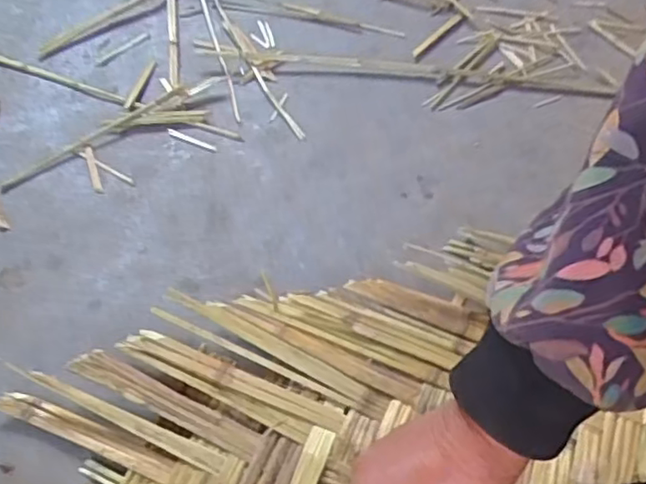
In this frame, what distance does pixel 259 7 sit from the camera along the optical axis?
0.88 meters

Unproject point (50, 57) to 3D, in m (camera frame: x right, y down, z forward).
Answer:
(-0.328, -0.220, 0.782)

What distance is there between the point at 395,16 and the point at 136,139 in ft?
1.24

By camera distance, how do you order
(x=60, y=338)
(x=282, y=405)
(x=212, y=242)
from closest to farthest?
(x=282, y=405), (x=60, y=338), (x=212, y=242)

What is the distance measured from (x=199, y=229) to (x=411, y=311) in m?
0.22

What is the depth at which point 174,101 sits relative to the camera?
737 millimetres

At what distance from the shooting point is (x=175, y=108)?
0.73 meters

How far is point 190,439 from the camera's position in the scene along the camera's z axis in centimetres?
46.5

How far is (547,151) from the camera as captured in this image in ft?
2.30

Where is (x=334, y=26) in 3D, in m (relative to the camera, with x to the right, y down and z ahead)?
(0.012, -0.268, 0.851)

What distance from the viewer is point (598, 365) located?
0.29 metres

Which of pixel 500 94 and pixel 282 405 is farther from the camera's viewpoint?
pixel 500 94

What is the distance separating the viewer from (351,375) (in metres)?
0.51

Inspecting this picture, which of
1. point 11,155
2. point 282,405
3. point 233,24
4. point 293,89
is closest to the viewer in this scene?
point 282,405

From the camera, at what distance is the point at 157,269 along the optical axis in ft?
1.93

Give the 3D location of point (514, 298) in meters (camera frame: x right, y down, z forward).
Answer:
(0.089, 0.027, 0.311)

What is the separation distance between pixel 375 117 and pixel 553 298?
0.48 m

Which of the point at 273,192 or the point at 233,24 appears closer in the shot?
the point at 273,192

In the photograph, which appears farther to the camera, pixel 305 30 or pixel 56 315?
pixel 305 30

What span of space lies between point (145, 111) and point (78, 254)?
20.7 centimetres

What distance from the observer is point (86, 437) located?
0.46 metres

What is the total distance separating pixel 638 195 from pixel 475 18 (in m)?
0.64

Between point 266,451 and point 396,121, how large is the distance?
0.41m
